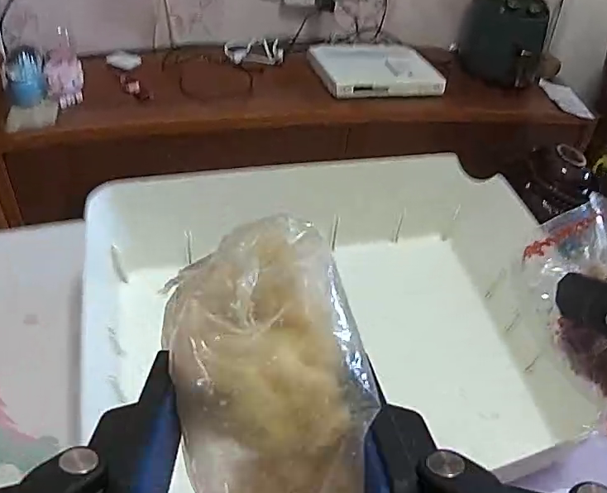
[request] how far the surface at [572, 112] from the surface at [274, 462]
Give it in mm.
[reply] About 1639 mm.
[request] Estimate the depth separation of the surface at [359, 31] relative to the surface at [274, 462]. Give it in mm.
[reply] About 1379 mm.
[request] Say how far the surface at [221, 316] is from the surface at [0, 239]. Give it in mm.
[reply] About 400 mm.
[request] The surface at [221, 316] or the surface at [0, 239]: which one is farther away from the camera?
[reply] The surface at [0, 239].
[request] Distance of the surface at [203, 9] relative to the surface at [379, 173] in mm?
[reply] About 1153 mm.
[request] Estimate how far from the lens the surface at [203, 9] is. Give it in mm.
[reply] About 1309 mm.
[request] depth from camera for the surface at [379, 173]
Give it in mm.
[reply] About 393 mm.
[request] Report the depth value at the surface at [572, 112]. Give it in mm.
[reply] About 1410 mm.
